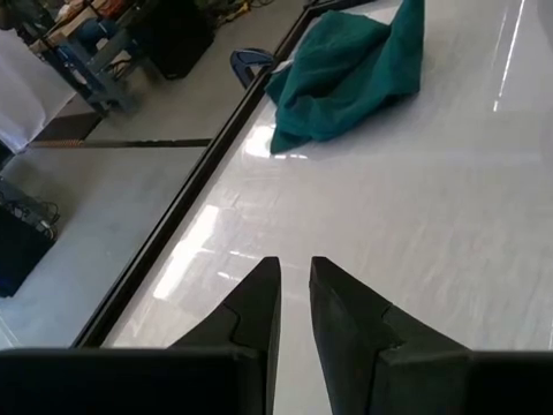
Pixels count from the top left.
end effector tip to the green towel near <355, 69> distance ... 41.6 cm
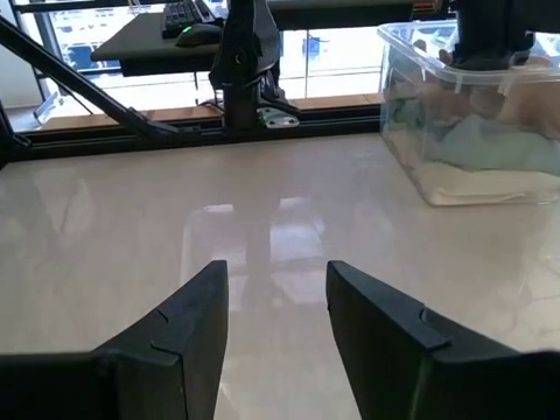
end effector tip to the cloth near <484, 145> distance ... 35.8 cm
